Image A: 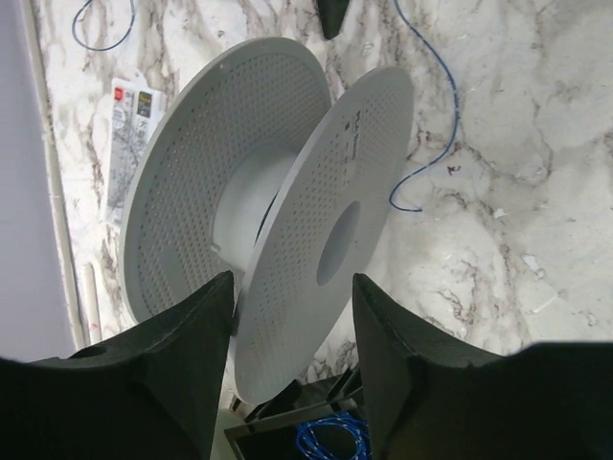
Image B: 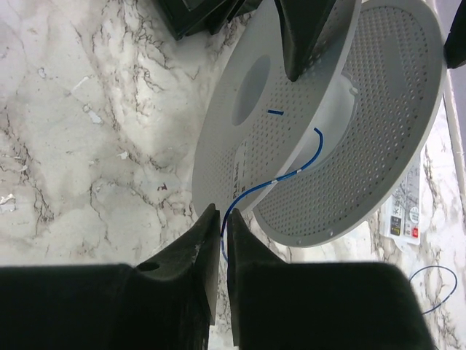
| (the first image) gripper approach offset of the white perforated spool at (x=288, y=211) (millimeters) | 15 |
